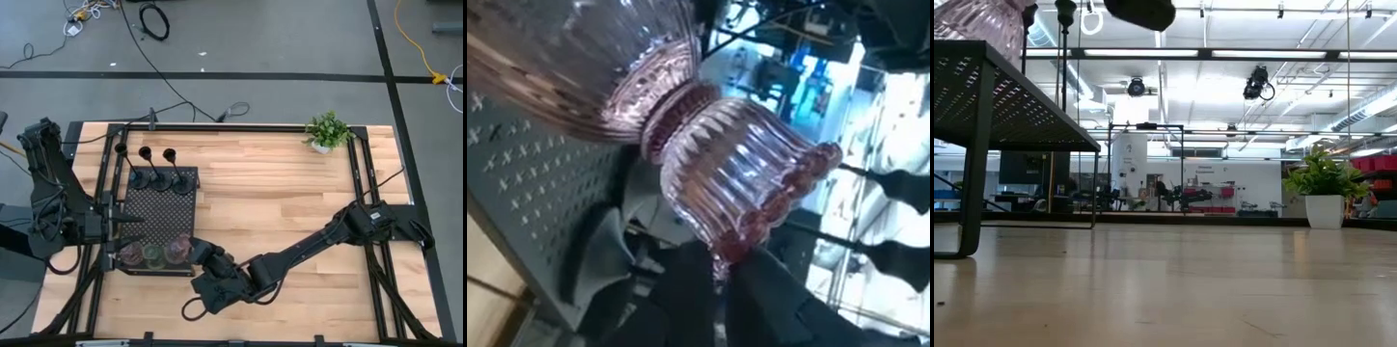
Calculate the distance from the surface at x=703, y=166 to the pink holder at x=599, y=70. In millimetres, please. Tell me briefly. 30 mm or so.
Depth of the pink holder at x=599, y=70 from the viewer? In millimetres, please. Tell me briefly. Approximately 100 mm.
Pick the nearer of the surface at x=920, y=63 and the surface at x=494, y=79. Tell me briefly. The surface at x=494, y=79 is closest.
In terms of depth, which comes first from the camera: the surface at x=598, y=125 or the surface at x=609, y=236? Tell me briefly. It looks like the surface at x=598, y=125 is nearer.
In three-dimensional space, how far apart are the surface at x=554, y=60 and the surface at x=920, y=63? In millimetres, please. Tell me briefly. I'd say 478 mm.
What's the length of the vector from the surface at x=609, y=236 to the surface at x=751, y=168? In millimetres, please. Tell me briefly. Straight line: 225 mm.
